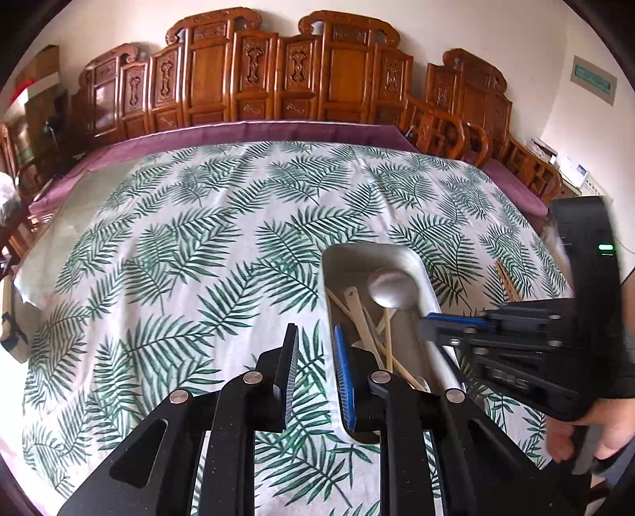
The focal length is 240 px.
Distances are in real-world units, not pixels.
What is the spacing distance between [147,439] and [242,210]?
0.374m

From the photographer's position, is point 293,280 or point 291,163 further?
point 291,163

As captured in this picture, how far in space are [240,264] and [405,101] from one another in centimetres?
126.2

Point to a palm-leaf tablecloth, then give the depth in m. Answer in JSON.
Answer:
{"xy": [178, 254], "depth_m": 0.313}

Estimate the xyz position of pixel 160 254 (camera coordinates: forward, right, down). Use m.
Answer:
(0.309, -0.234, -0.023)

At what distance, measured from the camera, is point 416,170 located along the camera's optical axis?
21.89 inches

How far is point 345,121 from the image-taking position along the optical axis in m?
1.088

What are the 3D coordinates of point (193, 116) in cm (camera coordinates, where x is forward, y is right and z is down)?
(96.3, -64.0, -79.9)

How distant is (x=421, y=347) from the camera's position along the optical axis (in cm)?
26.0

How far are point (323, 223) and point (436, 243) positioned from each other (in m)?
0.195

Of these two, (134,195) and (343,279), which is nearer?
(343,279)

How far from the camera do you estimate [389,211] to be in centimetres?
41.8

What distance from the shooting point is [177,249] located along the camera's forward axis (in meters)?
0.319

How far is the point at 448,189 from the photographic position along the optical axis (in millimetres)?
516

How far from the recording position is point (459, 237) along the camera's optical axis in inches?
15.84

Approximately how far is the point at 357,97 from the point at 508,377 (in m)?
1.315

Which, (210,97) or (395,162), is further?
(210,97)

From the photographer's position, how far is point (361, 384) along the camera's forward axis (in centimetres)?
8.6
